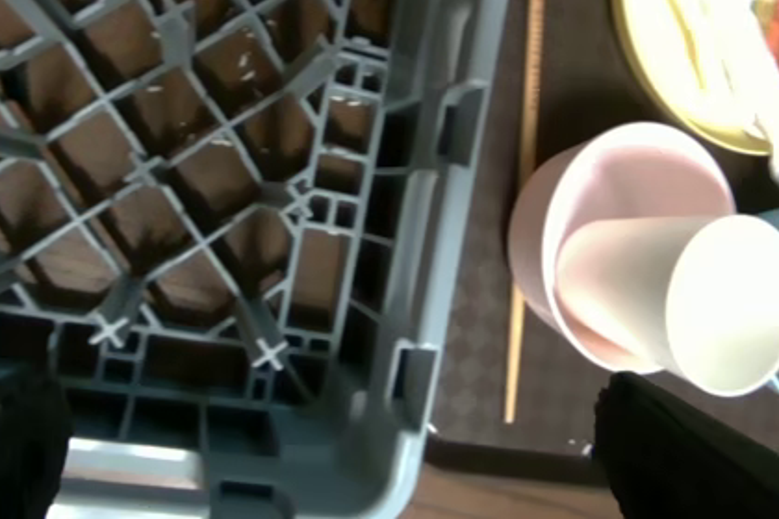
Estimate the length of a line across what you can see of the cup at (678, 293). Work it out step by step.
Real size ~ 6.4 cm
Opposite edges: (678, 217), (678, 373)
Size in pixels = 373 - 217 = 156 px
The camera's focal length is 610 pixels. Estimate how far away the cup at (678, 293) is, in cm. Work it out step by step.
Depth = focal length * real size / size in pixels = 610 * 6.4 / 156 = 25.0 cm
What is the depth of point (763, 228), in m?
0.250
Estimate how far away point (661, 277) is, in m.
0.243
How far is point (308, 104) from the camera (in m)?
0.287
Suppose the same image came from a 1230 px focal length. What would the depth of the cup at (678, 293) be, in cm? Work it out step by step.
Depth = focal length * real size / size in pixels = 1230 * 6.4 / 156 = 50.5 cm
